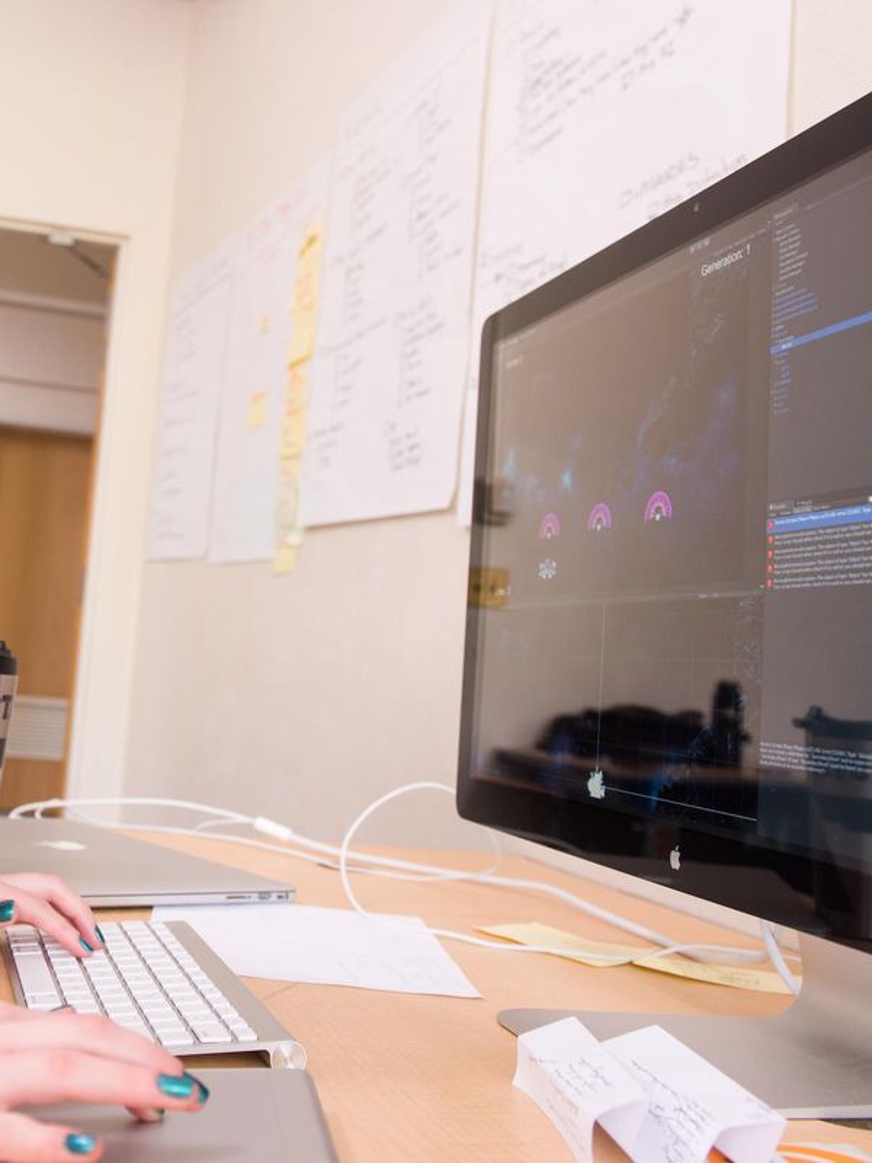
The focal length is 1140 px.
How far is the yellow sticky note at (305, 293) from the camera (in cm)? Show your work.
Opposite edges: (311, 226), (300, 361)
Physical size ≈ 25.4 cm
Apparent size = √((311 - 300)² + (361 - 226)²) = 135 px
Depth = focal length · physical size / apparent size = 1140 · 25.4 / 135 = 214.5 cm
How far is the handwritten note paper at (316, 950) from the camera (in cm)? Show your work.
Opposite edges: (153, 919), (442, 945)
Physical size ≈ 20.7 cm
Apparent size = √((442 - 153)² + (945 - 919)²) = 290 px
Depth = focal length · physical size / apparent size = 1140 · 20.7 / 290 = 81.4 cm
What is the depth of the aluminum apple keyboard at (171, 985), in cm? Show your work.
Opposite edges: (4, 956), (306, 1054)
Physical size ≈ 17.5 cm
Apparent size = √((306 - 4)² + (1054 - 956)²) = 318 px
Depth = focal length · physical size / apparent size = 1140 · 17.5 / 318 = 62.7 cm
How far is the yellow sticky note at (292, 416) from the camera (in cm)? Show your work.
Opposite edges: (299, 363), (290, 458)
Physical size ≈ 17.5 cm
Apparent size = √((299 - 290)² + (458 - 363)²) = 95 px
Depth = focal length · physical size / apparent size = 1140 · 17.5 / 95 = 210.0 cm
